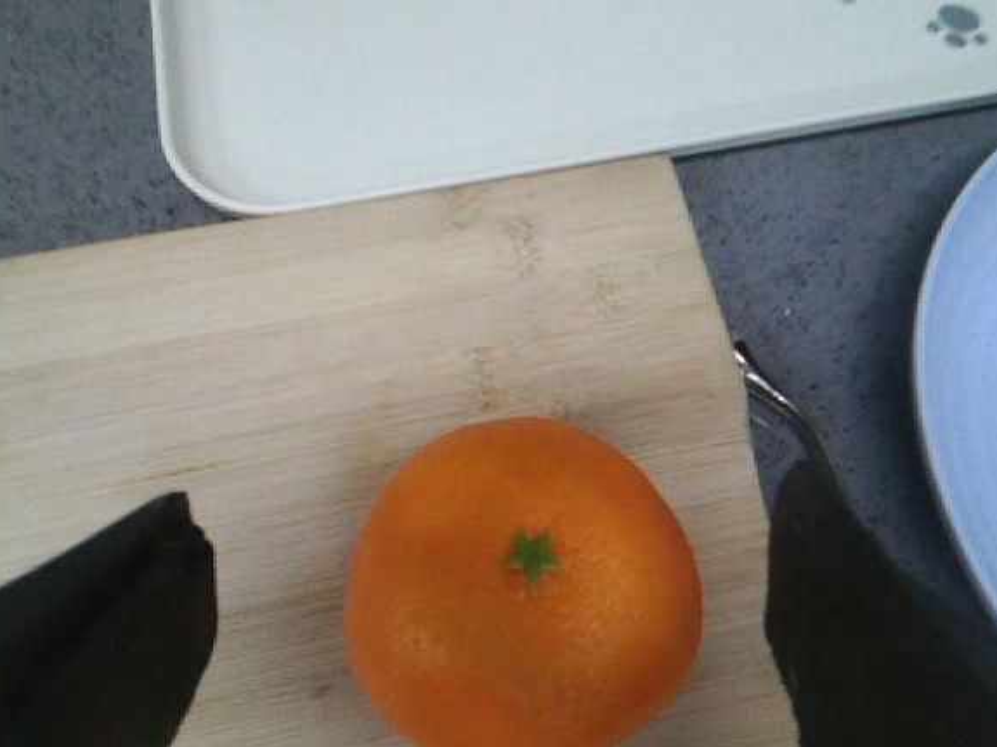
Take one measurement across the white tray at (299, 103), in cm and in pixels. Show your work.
True size: about 24.6 cm
Opposite edges: (158, 107), (942, 107)
Apparent size = 942 - 158 = 784 px
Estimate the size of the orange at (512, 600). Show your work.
True size: about 7.1 cm
Opposite edges: (371, 702), (659, 496)
Apparent size = sqrt((659 - 371)^2 + (702 - 496)^2) = 354 px
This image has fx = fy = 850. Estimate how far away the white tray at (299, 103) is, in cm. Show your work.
Distance = focal length * true size / apparent size = 850 * 24.6 / 784 = 26.7 cm
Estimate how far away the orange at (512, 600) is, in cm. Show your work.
Distance = focal length * true size / apparent size = 850 * 7.1 / 354 = 17.0 cm
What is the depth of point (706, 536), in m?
0.220
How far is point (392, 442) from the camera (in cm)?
22.5
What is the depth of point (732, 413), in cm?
23.1
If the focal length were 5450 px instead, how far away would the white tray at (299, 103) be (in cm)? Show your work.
Distance = focal length * true size / apparent size = 5450 * 24.6 / 784 = 171.0 cm
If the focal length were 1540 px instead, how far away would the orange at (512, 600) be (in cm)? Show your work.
Distance = focal length * true size / apparent size = 1540 * 7.1 / 354 = 30.9 cm
